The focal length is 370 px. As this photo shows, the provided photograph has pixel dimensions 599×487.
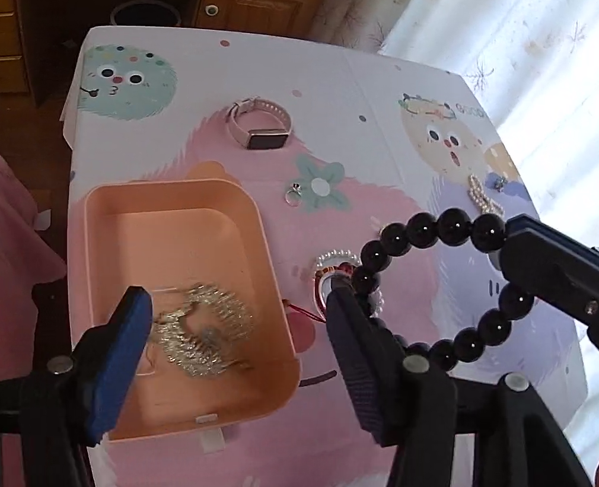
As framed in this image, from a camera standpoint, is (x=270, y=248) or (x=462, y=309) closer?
(x=270, y=248)

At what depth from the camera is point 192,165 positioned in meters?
0.324

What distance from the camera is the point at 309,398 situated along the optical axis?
0.930 ft

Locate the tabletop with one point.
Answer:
[369,70]

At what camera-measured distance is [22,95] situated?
920mm

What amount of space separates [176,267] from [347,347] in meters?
0.210

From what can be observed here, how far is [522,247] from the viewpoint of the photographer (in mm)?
110

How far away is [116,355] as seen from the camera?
0.270ft

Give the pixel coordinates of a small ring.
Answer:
(293, 196)

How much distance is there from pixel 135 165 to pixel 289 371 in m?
0.220

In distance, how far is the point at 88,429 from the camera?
6.0 cm

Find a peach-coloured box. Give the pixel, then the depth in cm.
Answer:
(155, 200), 27.6 cm

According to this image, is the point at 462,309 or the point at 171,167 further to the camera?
the point at 462,309

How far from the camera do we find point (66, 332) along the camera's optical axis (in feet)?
2.505

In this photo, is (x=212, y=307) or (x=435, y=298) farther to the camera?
(x=435, y=298)

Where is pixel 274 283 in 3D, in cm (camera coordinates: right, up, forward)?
(-1.7, -2.9, 25.9)

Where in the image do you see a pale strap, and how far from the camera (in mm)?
[259,126], 373 mm

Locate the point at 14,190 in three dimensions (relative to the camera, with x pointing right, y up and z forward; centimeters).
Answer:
(-47.1, 7.4, 46.3)

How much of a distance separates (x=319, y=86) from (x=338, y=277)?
0.841 feet

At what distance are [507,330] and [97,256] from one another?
25.7cm

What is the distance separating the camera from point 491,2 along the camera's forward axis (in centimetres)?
53.6
